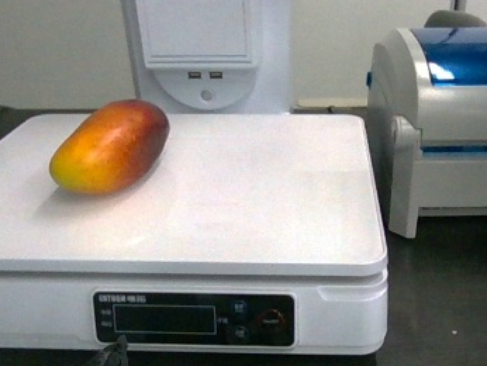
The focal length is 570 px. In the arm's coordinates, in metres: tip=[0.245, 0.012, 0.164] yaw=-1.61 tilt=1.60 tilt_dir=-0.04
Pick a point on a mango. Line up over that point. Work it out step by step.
Mango: pixel (110, 148)
Going straight down, the gripper lands: below the picture
Gap right in the picture ≈ -0.152 m
Gap up in the picture ≈ 0.313 m
Picture right, in the arm's axes = (cos(yaw), sin(yaw)) = (cos(-1.61), sin(-1.61)) = (-0.039, -0.999)
Picture up, in the arm's axes = (-sin(yaw), cos(yaw)) = (0.999, -0.039)
Move = gap right × picture right + gap up × picture up = -0.152 × (-0.039, -0.999) + 0.313 × (0.999, -0.039) = (0.319, 0.140) m
Goal = tip + move = (0.245, 0.012) + (0.319, 0.140) = (0.564, 0.152) m
Length of the move = √(0.319² + 0.140²) = 0.348 m
Lined up before moving (within 0.02 m)? 0.348 ≥ 0.02, so no
